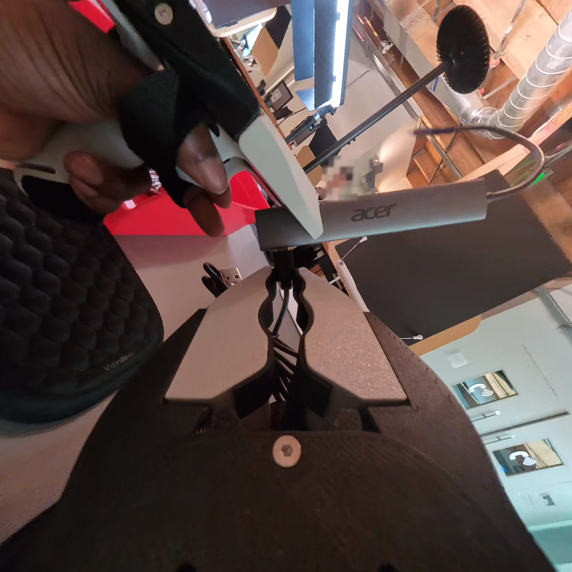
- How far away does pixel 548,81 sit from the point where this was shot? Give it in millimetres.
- 1794 millimetres.
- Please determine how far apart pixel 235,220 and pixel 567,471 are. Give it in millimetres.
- 6081 millimetres.
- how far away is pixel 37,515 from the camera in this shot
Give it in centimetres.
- 12.6 centimetres.
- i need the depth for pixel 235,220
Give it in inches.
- 15.7 inches.
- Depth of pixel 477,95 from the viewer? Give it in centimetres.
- 264.6 centimetres.
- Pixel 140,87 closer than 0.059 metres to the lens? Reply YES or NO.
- NO.
